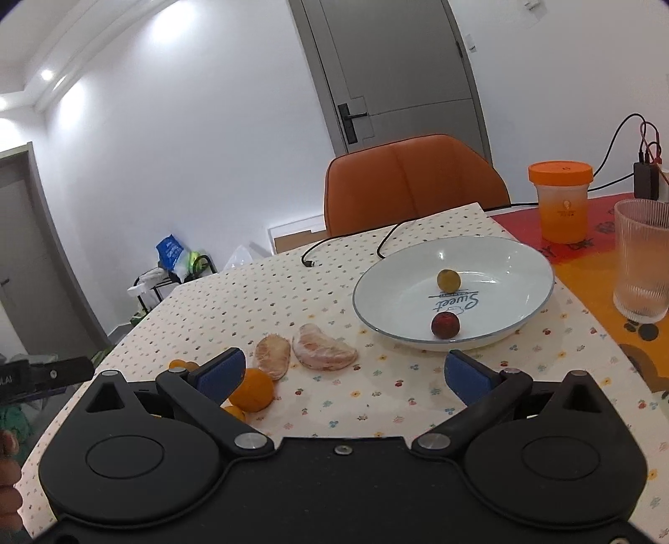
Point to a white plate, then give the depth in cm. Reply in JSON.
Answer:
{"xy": [523, 289], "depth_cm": 28.4}

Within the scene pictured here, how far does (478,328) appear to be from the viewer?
0.27m

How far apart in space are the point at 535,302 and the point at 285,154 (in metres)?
1.74

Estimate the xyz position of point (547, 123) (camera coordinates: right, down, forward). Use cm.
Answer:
(79.5, -59.5, 91.4)

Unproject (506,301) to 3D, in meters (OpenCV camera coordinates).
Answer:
(0.168, 0.026, 0.292)

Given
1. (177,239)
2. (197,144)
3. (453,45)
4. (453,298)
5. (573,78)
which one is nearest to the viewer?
(453,298)

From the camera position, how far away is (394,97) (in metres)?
1.54

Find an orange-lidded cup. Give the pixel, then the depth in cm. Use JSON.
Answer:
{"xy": [560, 205], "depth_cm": 35.0}

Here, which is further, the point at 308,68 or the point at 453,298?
the point at 308,68

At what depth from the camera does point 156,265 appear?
2082 millimetres

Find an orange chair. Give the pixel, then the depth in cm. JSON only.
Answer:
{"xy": [414, 184], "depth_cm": 77.0}

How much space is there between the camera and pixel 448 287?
0.34 metres

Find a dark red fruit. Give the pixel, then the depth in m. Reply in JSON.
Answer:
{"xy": [445, 324], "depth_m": 0.265}

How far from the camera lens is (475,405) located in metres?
0.07

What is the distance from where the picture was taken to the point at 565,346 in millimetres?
214

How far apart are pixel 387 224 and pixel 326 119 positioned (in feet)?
3.89

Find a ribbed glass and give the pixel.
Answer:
[642,260]

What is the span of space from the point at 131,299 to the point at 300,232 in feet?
5.51

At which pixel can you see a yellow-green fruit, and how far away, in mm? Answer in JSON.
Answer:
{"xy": [448, 279], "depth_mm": 334}

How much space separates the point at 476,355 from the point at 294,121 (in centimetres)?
174.0

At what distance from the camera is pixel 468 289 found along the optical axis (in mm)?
334

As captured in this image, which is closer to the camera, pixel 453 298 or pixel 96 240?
pixel 453 298

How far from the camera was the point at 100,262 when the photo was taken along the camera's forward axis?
2.11 m
